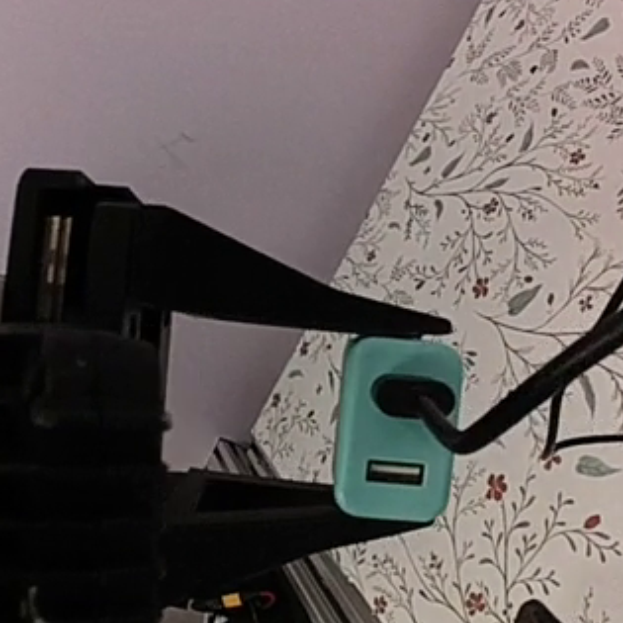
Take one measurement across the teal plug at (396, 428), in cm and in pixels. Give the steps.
True size ≈ 4.0 cm
Opposite edges: (388, 519), (405, 340)
Size in the image = √((405 - 388)² + (519 - 340)²) = 180 px
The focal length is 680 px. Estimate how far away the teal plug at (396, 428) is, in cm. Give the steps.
Depth = focal length · true size / size in the image = 680 · 4.0 / 180 = 15.1 cm
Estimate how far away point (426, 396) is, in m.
0.14
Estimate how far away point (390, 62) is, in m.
0.74
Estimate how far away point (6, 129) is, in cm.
60.6
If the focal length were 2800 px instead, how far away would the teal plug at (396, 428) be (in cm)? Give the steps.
Depth = focal length · true size / size in the image = 2800 · 4.0 / 180 = 62.2 cm
